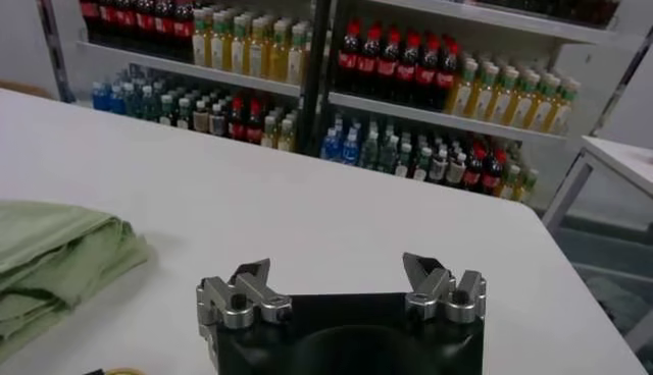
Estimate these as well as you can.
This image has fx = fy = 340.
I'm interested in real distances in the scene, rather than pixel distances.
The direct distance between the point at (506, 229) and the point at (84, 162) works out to 0.629m.
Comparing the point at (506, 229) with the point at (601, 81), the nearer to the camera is the point at (506, 229).
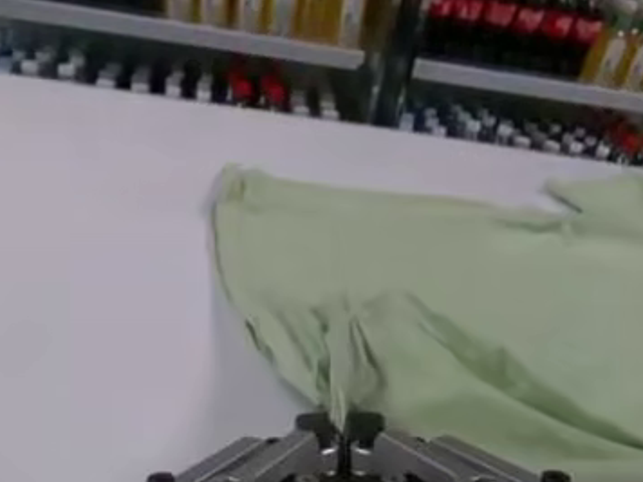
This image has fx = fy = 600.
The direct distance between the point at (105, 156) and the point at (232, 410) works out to 0.286m.
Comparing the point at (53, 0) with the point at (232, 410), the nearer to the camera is the point at (232, 410).
